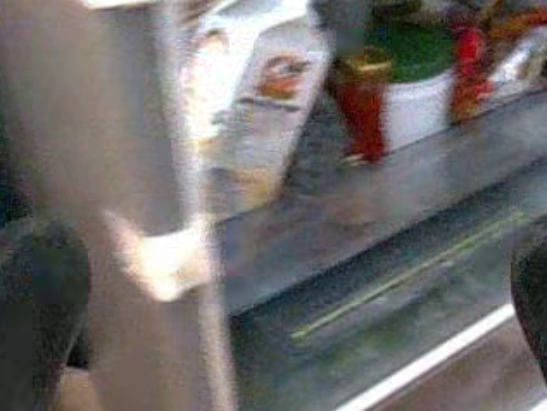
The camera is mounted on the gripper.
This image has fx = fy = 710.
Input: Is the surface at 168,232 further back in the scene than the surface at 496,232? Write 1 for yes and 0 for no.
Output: 0
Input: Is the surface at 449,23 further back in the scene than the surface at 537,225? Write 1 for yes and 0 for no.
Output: 1
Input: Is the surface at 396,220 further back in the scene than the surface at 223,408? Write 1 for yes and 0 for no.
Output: 1
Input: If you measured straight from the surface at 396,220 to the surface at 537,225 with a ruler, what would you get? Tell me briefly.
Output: Best guess: 54.5 cm.
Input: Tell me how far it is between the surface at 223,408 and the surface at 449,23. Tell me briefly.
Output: Around 39.0 cm, point to point.
